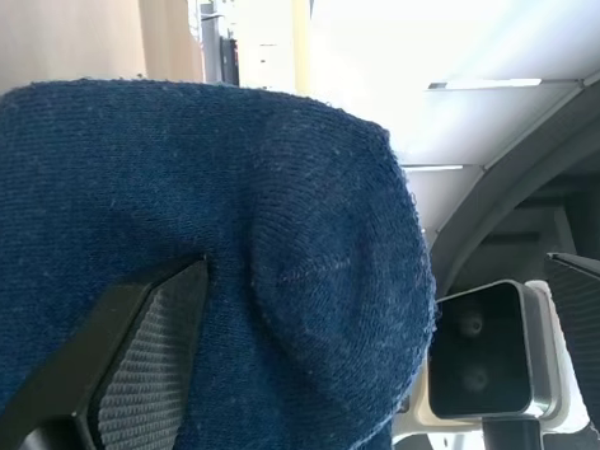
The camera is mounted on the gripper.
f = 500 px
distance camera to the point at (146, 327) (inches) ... 2.9
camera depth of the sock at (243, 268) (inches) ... 3.9
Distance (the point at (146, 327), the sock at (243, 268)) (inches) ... 1.2
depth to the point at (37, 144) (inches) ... 4.0
